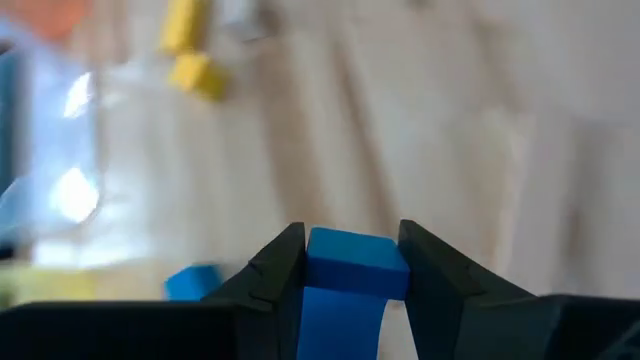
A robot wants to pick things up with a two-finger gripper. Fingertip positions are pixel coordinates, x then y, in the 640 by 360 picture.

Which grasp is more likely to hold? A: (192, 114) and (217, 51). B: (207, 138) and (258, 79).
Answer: A

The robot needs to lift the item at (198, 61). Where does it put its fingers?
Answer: [[191, 106], [224, 57]]

